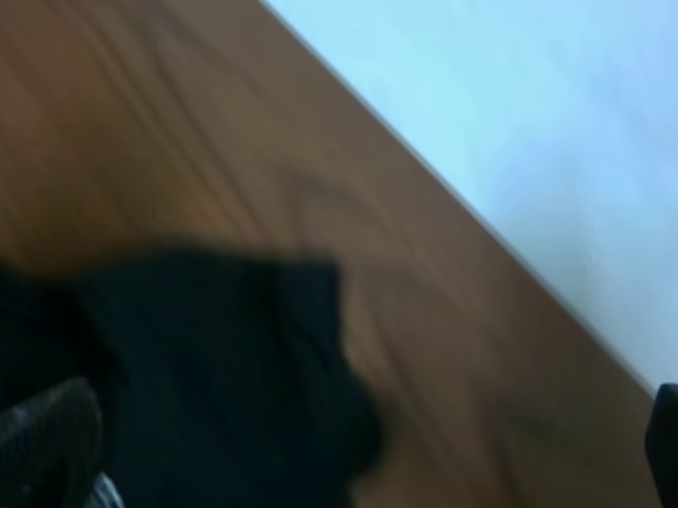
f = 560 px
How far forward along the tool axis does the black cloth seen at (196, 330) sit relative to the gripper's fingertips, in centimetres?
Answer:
Approx. 17.3 centimetres.
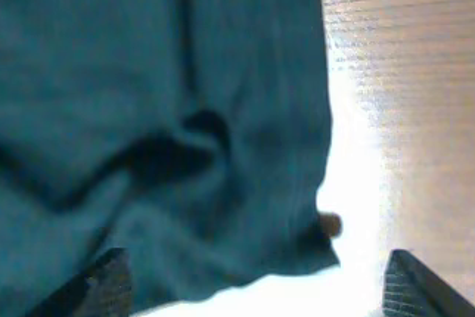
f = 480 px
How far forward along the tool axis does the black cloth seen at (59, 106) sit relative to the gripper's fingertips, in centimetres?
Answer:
Approx. 12.4 centimetres.
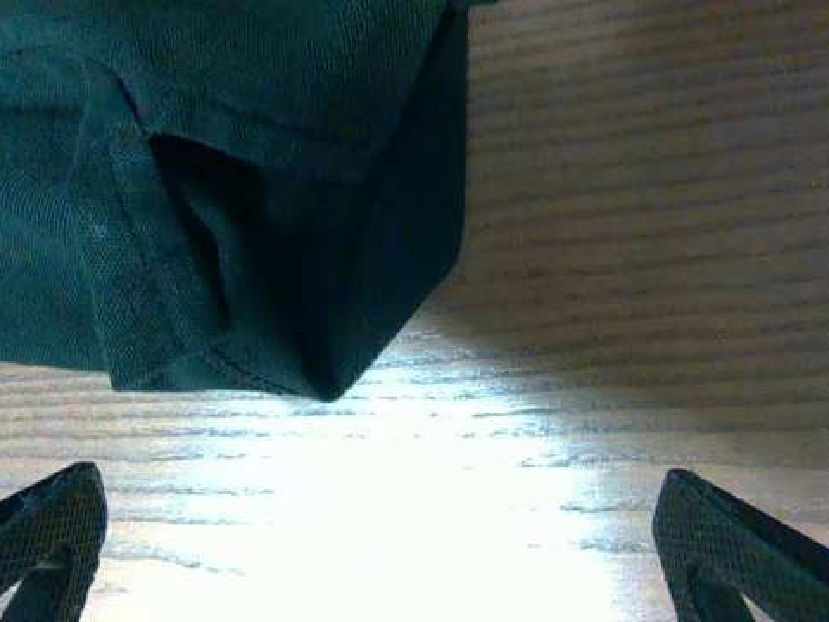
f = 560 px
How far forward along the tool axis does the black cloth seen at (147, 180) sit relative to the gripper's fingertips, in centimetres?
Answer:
Approx. 3.7 centimetres.
